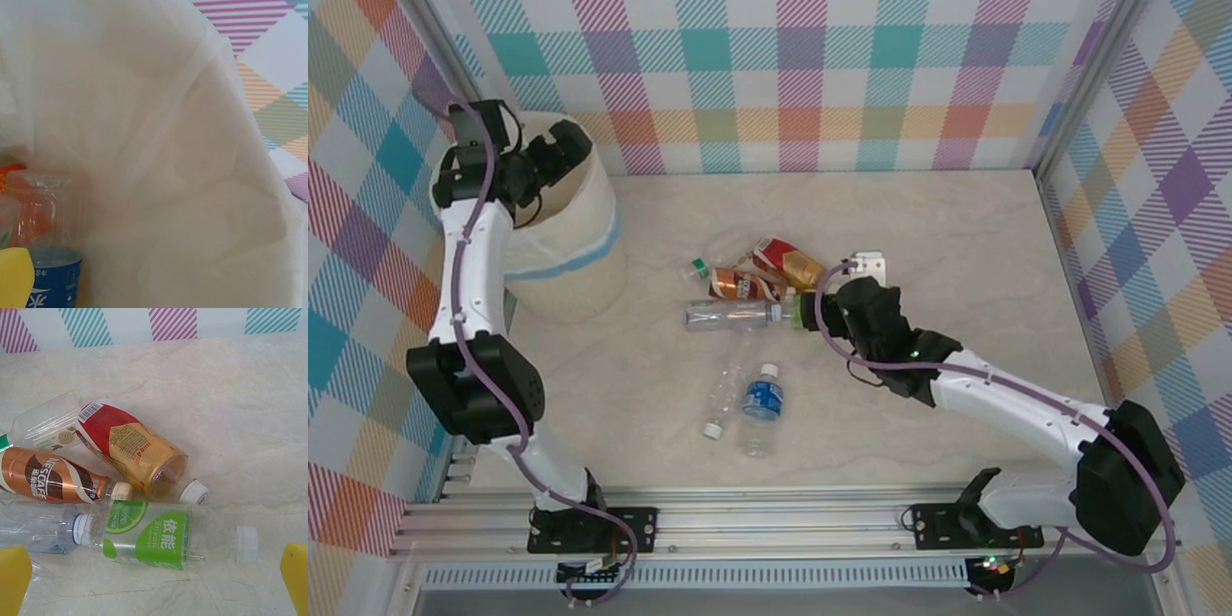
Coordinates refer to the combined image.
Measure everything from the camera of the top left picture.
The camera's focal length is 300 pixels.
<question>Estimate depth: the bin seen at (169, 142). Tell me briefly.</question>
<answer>The distance between the lens and the bin seen at (169, 142) is 17.3 cm.</answer>
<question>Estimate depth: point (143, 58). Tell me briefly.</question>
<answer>The distance between the lens and point (143, 58) is 15.2 cm.</answer>
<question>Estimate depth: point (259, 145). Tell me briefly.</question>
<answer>The distance between the lens and point (259, 145) is 13.0 cm.</answer>
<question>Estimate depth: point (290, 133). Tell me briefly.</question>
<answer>The distance between the lens and point (290, 133) is 44.7 cm.</answer>
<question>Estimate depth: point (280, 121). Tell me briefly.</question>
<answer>The distance between the lens and point (280, 121) is 43.1 cm.</answer>
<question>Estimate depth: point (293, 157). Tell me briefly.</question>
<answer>The distance between the lens and point (293, 157) is 49.4 cm.</answer>
